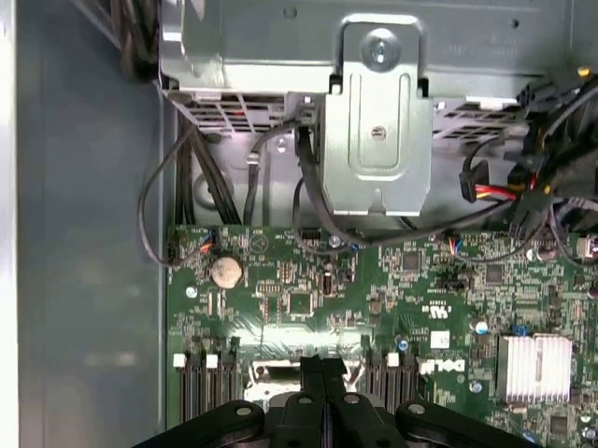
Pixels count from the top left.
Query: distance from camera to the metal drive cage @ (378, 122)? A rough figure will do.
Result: About 6 inches.
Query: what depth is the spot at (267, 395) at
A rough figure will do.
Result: About 10 inches.
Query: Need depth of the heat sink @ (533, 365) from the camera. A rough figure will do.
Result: About 10 inches.
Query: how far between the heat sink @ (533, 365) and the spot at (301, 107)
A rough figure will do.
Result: About 9 inches.
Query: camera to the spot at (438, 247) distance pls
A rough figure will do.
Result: About 10 inches.
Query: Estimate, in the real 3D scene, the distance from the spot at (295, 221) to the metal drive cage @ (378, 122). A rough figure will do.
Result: About 4 inches.
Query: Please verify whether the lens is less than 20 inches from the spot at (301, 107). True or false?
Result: True.
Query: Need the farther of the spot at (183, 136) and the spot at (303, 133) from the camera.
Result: The spot at (183, 136).
